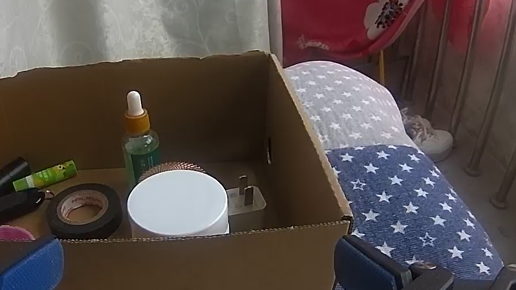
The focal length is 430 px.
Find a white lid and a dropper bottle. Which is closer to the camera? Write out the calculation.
White lid: at (173, 202), depth ≈ 20.9 cm
Dropper bottle: at (141, 143), depth ≈ 35.2 cm
Comparison: 20.9 < 35.2
Closer: white lid
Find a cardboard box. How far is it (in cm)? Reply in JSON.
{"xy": [230, 115], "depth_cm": 39.0}
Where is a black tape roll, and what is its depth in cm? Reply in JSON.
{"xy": [84, 195], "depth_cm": 36.5}
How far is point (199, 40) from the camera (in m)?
1.16
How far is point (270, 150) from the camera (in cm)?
37.9
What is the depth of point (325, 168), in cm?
21.9
